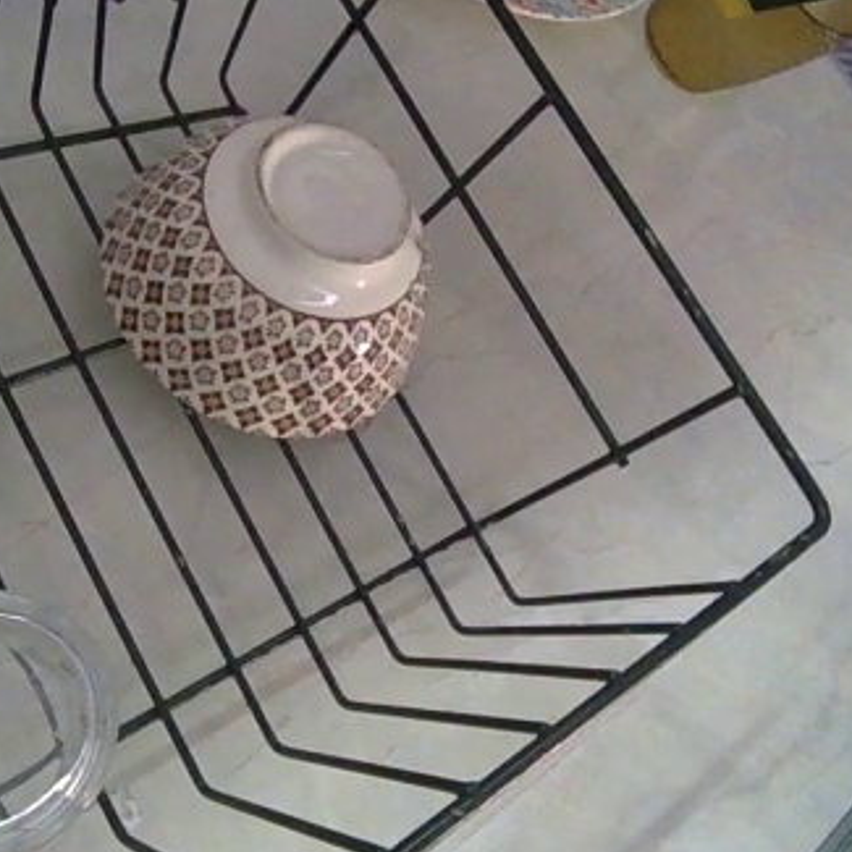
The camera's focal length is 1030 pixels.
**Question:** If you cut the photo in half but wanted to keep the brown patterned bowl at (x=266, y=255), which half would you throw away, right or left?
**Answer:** Right.

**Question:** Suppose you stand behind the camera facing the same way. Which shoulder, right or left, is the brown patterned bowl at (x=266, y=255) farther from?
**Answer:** Right.

